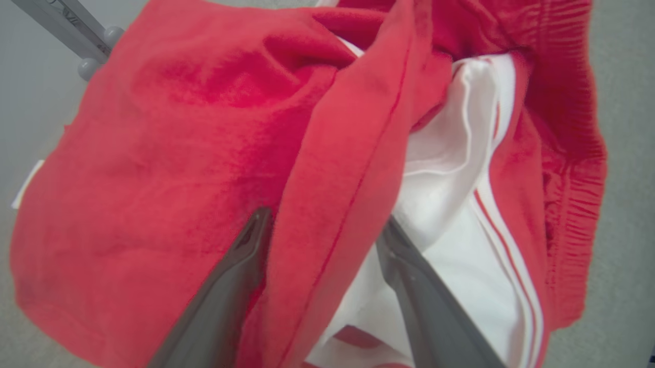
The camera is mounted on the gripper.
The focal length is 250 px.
Q: Which is farther out, the surface at x=56, y=40 or the surface at x=93, y=56?
A: The surface at x=93, y=56.
Q: Estimate how far from the lens the surface at x=575, y=329 is. Roughly is fine.
A: 15cm.
Q: In this picture, how far from the camera is the surface at x=601, y=71? Roughly is fine.
A: 20cm.
Q: Estimate, in the real 3D scene, the distance from the surface at x=605, y=248 to the surface at x=93, y=56. Roughly is fine.
A: 71cm.
Q: What's the 3D distance the surface at x=56, y=40 to the surface at x=601, y=71? Roughly is fine.
A: 69cm.
Q: Of the two, the surface at x=605, y=248 and the surface at x=45, y=46, which is closest to the camera?
A: The surface at x=605, y=248.
